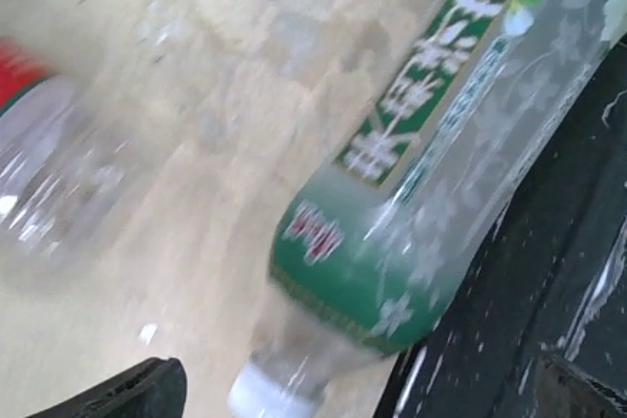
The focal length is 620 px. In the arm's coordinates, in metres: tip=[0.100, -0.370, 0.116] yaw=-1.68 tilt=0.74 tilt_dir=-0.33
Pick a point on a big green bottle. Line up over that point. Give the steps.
Big green bottle: pixel (394, 212)
Going straight down, the gripper lands at: (335, 330)
Error right in the image ≈ 0.017 m
Error up in the image ≈ 0.037 m
Image right, in the arm's axes = (cos(yaw), sin(yaw)) = (cos(-1.68), sin(-1.68)) = (-0.109, -0.994)
Image up, in the arm's axes = (-sin(yaw), cos(yaw)) = (0.994, -0.109)
Move = error right × image right + error up × image up = 0.017 × (-0.109, -0.994) + 0.037 × (0.994, -0.109) = (0.035, -0.021) m
Target = tip + move = (0.100, -0.370) + (0.035, -0.021) = (0.135, -0.391) m
Length of the move = √(0.035² + (-0.021)²) = 0.041 m
Already lined up (within 0.02 m)? 0.041 ≥ 0.02, so no
